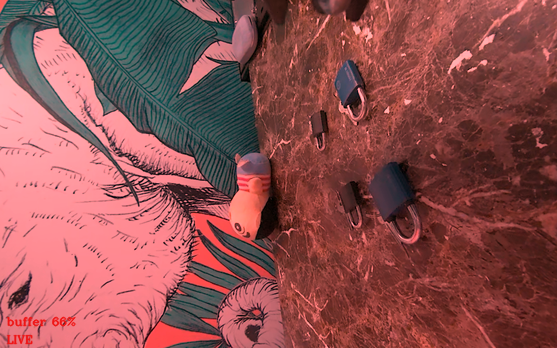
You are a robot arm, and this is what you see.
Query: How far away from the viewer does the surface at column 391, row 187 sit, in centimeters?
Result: 25.9 cm
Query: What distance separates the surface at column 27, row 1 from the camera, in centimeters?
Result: 68.5 cm
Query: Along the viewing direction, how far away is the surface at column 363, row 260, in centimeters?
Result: 34.1 cm
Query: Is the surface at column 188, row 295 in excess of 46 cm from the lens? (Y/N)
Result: Y
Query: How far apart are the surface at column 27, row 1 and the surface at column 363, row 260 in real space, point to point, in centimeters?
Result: 83.4 cm
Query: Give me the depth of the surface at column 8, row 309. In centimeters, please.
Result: 61.3 cm
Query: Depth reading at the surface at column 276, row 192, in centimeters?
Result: 62.9 cm
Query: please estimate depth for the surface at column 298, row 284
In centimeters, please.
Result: 55.7 cm
